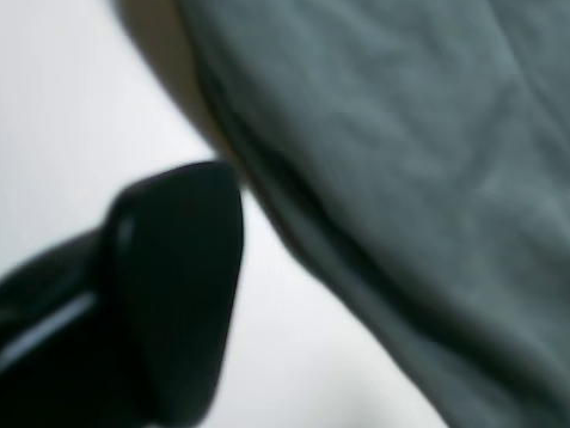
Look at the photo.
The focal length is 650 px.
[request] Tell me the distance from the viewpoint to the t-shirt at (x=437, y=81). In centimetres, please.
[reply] About 18.8 centimetres.
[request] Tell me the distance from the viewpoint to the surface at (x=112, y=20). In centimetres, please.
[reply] About 20.5 centimetres.
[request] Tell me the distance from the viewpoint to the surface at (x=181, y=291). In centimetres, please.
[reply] About 9.0 centimetres.
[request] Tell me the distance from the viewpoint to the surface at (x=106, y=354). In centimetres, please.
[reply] About 8.1 centimetres.
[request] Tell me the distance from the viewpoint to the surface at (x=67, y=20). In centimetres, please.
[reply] About 20.3 centimetres.
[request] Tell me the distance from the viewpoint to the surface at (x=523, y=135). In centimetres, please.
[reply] About 18.8 centimetres.
